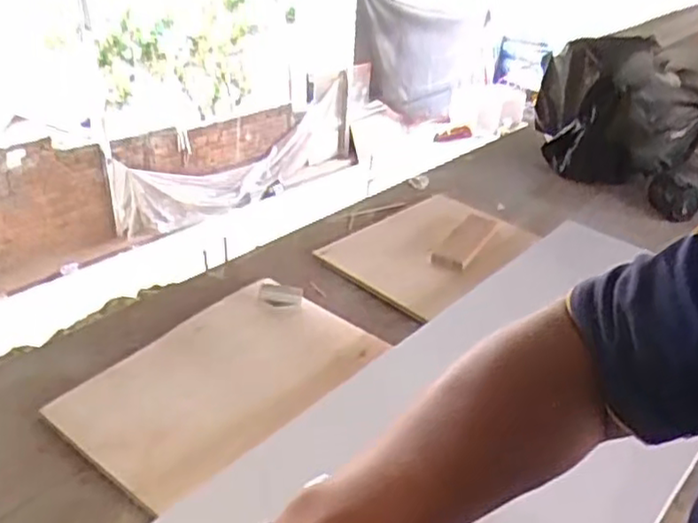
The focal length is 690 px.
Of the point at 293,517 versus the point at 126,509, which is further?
the point at 126,509

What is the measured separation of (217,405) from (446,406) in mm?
471

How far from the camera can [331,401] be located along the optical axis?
74.0 cm

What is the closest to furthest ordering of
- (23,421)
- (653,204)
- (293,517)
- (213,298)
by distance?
(293,517)
(23,421)
(213,298)
(653,204)

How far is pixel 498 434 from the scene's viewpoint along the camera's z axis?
0.33 meters

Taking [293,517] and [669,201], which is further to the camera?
[669,201]

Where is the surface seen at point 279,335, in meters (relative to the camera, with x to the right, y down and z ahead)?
(-0.085, 0.091, 0.837)

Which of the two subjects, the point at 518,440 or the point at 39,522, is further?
the point at 39,522

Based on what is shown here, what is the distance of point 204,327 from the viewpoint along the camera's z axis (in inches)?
32.96

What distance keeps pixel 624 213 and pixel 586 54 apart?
11.71 inches

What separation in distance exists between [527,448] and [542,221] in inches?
35.07

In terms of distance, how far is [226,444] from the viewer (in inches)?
28.58

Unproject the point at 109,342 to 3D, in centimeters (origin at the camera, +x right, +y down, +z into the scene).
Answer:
(-29.2, 9.9, 83.3)

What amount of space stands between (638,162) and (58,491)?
44.98 inches

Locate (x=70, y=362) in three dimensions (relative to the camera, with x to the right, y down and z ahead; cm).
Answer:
(-31.5, 11.4, 77.2)

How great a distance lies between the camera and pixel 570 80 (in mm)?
1314

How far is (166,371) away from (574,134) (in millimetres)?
978

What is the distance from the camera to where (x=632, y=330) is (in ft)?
1.13

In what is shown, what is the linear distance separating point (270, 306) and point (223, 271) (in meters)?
0.16

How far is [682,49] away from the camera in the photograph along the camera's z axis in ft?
7.11

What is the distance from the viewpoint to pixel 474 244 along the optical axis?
3.418 feet

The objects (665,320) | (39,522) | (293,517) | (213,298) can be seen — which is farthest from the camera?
(213,298)

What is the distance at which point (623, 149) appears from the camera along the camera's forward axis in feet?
4.33
